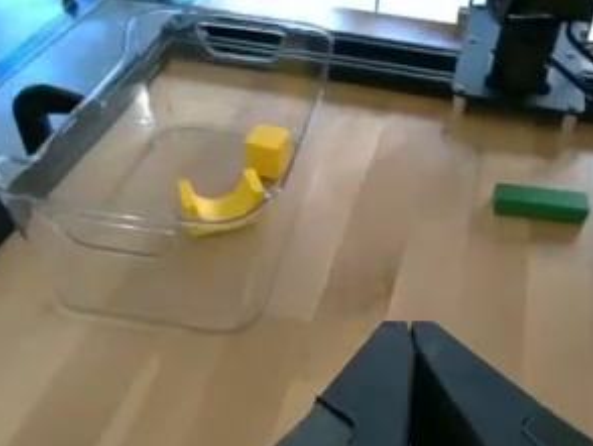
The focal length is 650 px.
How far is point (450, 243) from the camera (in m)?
0.518
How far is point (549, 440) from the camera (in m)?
0.066
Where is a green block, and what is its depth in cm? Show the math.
Location: (537, 202)
Opposite edges: (492, 198), (587, 208)
Size in the image = √((587 − 492)² + (208 − 198)²) = 96 px
Physical size ≈ 7.8 cm
Depth = focal length × physical size / size in the image = 650 × 7.8 / 96 = 52.8 cm
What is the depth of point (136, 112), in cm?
63.1
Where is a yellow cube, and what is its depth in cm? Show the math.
Location: (269, 148)
Opposite edges: (269, 126), (269, 178)
Size in the image = 178 − 126 = 52 px
Physical size ≈ 4.5 cm
Depth = focal length × physical size / size in the image = 650 × 4.5 / 52 = 56.2 cm
